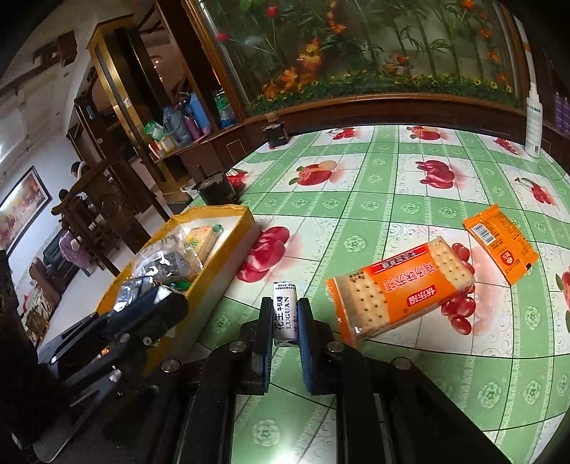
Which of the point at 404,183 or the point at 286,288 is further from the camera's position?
the point at 404,183

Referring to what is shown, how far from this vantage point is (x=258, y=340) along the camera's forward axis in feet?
0.275

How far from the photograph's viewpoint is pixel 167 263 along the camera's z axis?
0.767 ft

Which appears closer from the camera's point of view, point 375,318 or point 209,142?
point 375,318

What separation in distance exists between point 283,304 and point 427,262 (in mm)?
127

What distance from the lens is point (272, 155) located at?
50.7cm

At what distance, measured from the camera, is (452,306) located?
5.35 inches

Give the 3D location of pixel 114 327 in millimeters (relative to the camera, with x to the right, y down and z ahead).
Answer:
(-102, 49, 97)

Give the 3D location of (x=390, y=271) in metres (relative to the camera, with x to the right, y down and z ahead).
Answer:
(0.088, 0.020, 0.161)

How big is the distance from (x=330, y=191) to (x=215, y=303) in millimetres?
220

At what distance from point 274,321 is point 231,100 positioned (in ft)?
4.933

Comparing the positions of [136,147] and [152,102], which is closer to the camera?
[152,102]

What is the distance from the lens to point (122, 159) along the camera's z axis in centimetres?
74.7

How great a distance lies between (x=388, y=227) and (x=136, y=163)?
14.175 feet

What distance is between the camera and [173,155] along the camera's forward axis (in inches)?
60.15

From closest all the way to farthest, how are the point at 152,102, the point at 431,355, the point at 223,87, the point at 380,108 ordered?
the point at 431,355
the point at 380,108
the point at 223,87
the point at 152,102

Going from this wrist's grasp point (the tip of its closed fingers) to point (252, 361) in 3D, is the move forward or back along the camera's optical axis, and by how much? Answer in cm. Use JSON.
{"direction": "back", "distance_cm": 5.5}

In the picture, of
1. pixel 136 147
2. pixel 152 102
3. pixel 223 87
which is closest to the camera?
pixel 223 87

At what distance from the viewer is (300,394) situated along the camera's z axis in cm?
13.7

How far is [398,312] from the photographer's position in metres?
0.136

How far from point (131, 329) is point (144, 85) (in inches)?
94.24

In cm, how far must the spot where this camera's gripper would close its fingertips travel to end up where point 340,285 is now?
6.5

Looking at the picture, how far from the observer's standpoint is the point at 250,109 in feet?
4.102

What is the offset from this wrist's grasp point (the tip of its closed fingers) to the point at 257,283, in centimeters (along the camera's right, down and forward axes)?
(-2.7, 0.3, 10.3)

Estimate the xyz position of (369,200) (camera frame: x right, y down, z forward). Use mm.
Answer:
(115, -59, 265)

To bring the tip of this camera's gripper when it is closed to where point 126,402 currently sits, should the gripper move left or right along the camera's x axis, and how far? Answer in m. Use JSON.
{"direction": "left", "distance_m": 0.053}

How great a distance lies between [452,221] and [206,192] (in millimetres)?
362
